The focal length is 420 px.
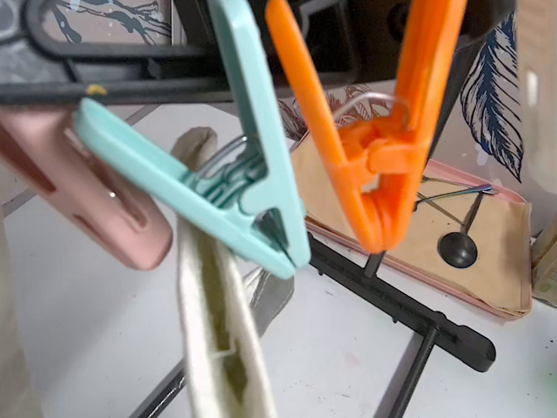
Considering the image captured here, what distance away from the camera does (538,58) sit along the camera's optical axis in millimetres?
97

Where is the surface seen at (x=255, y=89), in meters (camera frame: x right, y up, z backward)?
(-0.004, 0.019, -0.071)

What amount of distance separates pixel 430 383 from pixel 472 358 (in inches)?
2.35

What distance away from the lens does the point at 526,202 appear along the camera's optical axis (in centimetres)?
71.2

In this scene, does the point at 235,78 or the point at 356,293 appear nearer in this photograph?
the point at 235,78

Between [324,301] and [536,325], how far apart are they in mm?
273

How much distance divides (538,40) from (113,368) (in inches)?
17.39

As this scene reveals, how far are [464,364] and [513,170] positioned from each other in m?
0.357

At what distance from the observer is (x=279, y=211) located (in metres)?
0.086

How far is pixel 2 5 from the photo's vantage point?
5.7 centimetres

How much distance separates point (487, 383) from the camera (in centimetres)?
49.2

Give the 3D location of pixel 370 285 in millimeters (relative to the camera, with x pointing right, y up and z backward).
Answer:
(112, -89, -536)

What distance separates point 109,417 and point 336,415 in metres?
0.222

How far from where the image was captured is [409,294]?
0.559m

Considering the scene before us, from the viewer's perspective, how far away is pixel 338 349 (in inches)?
19.23

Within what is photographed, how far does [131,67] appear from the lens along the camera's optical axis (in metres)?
0.070

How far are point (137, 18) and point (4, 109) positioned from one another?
0.769 meters

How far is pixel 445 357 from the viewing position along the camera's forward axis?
50.6 centimetres

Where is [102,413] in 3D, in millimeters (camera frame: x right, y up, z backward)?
(-170, -183, -392)
